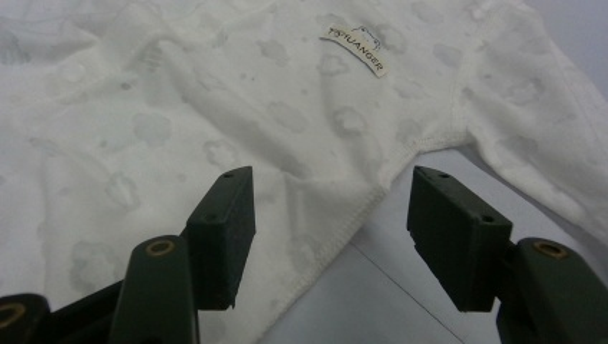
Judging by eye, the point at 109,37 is 16 cm from the camera.
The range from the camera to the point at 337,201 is 13 cm.
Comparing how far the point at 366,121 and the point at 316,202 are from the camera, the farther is the point at 366,121.
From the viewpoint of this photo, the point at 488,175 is 14 cm away.
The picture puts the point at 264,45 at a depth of 17 cm.
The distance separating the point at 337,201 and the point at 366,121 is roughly 4 cm.
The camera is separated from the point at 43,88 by 14 cm.
